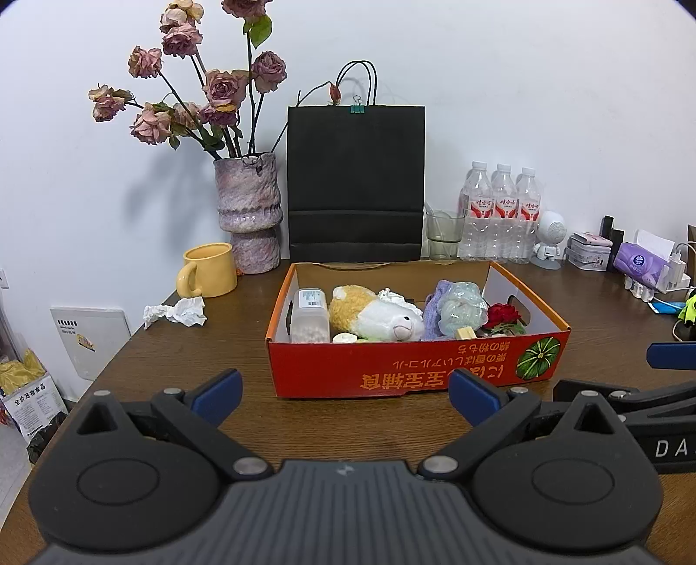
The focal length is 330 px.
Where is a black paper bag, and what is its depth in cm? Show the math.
Position in the image: (356, 183)
Edges: (287, 184), (424, 184)
Size in pixels = 424 - 287 = 137 px
Physical size ≈ 25.0 cm
Distance from the camera = focal length · physical size / size in pixels = 330 · 25.0 / 137 = 60.2 cm
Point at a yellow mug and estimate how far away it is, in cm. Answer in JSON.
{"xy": [209, 270], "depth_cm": 53.4}
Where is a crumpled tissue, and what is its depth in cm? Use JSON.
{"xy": [176, 312], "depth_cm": 47.8}
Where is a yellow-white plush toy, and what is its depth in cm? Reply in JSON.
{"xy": [374, 313], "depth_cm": 37.6}
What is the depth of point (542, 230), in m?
0.645
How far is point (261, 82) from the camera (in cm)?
44.0
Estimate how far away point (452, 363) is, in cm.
30.3
